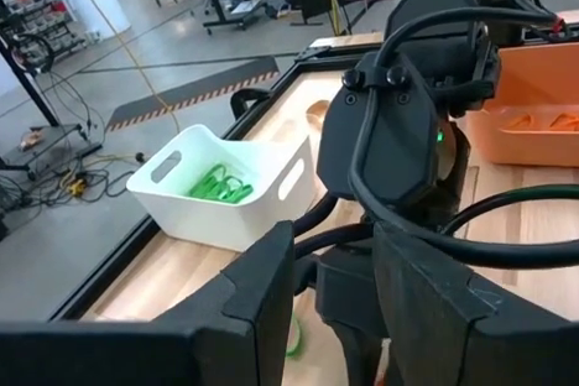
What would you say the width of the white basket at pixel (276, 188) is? 21.8 centimetres
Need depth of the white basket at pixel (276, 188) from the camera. 39.9 centimetres
